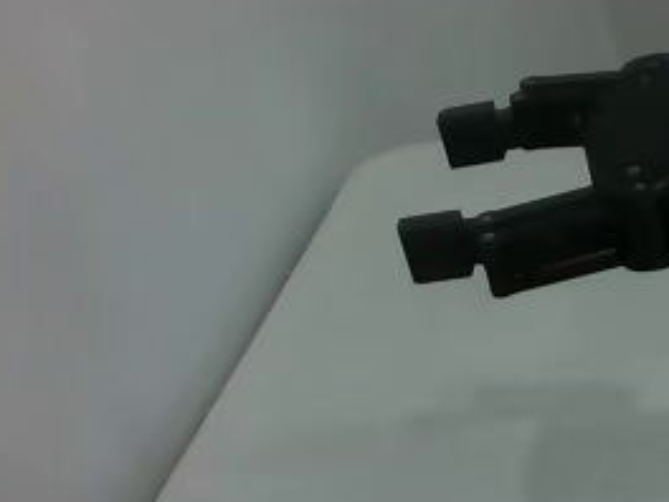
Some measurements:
greater camera distance (the surface at <102, 54>, the surface at <262, 138>):
The surface at <262, 138>.
greater camera distance (the surface at <249, 140>, the surface at <13, 391>):
The surface at <249, 140>.
greater camera distance (the surface at <505, 168>, the surface at <644, 318>):
The surface at <505, 168>.
depth reading for the surface at <82, 97>:
23 inches.
3D dist the surface at <249, 140> to the surface at <102, 54>:
4 inches.
Euclidean the surface at <262, 138>–the surface at <644, 318>:
8 inches.
